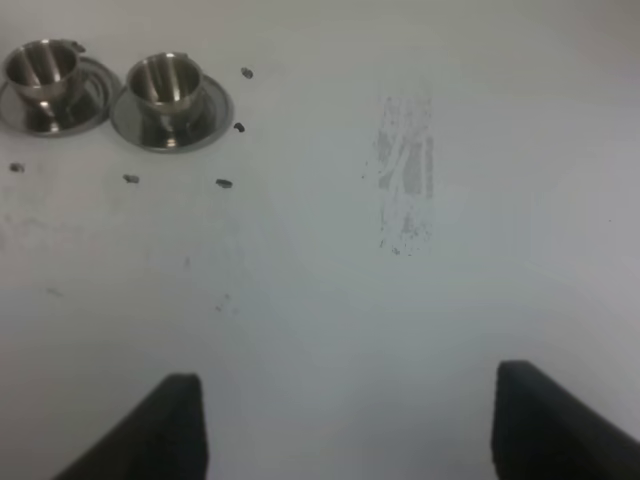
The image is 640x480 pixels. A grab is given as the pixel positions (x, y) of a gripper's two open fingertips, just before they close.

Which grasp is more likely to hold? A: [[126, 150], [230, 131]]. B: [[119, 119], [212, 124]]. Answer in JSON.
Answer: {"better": "B", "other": "slips"}

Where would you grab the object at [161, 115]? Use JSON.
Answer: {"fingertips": [[119, 114], [220, 98]]}

